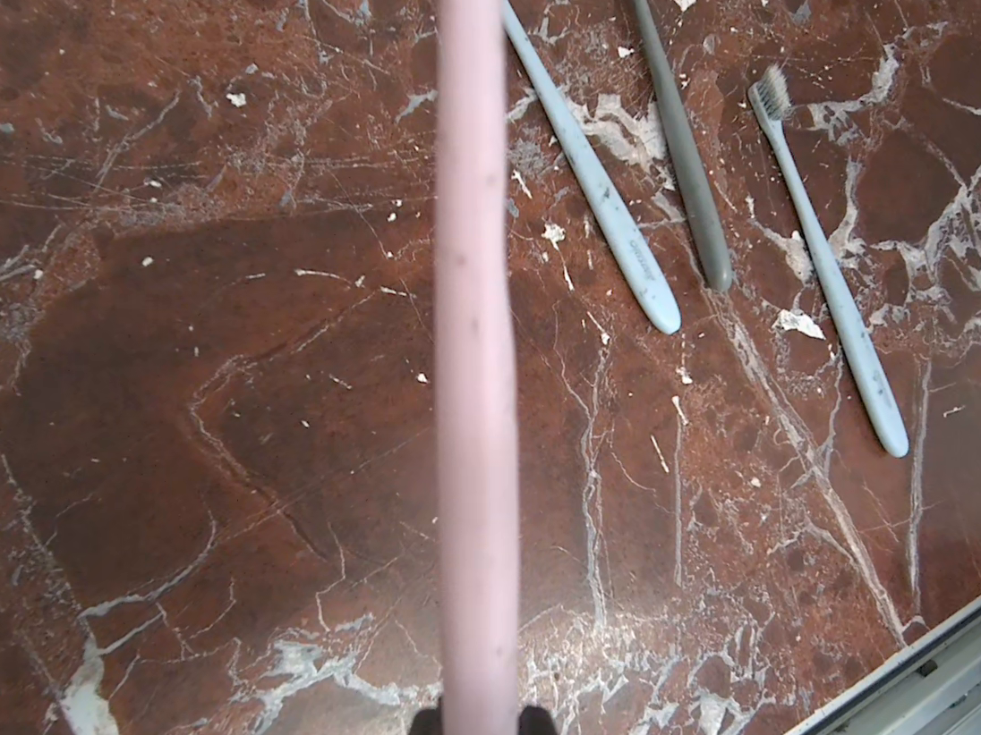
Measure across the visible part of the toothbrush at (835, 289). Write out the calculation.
True size ≈ 18.2 cm
Edges: (762, 77), (894, 456)
Apparent size = √((894 - 762)² + (456 - 77)²) = 401 px
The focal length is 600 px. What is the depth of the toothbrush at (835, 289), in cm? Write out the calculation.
Depth = focal length · true size / apparent size = 600 · 18.2 / 401 = 27.2 cm
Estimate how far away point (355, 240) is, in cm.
22.3
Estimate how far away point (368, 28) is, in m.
0.24
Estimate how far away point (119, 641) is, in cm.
18.1
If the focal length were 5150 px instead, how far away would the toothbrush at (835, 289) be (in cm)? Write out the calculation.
Depth = focal length · true size / apparent size = 5150 · 18.2 / 401 = 233.7 cm
